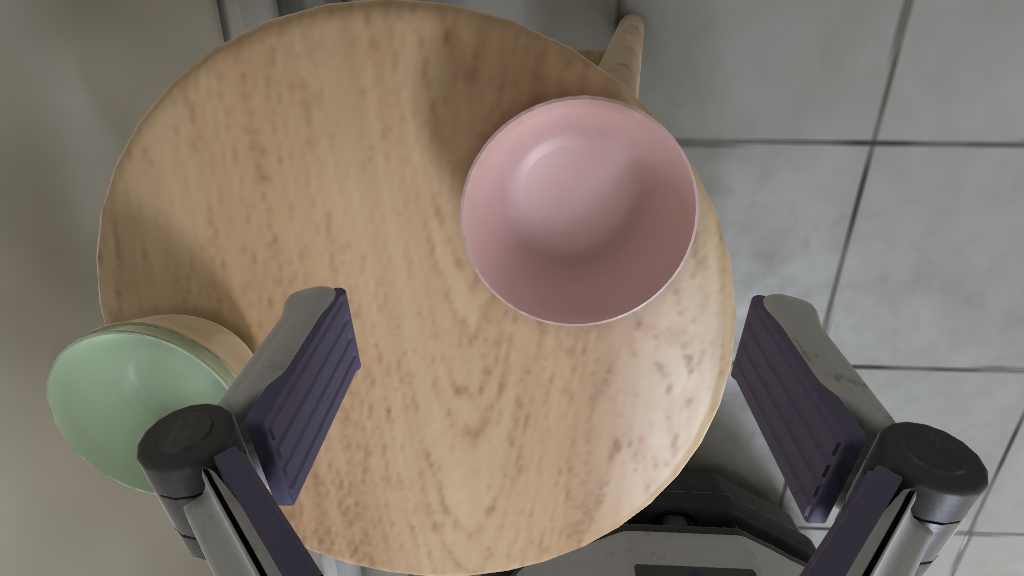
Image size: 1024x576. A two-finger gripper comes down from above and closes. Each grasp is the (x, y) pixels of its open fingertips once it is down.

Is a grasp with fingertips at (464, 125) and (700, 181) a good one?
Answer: Yes

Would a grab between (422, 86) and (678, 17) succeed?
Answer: No

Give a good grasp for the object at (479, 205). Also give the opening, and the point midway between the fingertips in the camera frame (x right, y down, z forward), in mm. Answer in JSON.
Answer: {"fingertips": [[453, 195], [689, 145]], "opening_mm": 90, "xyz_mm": [21, -44, 204]}

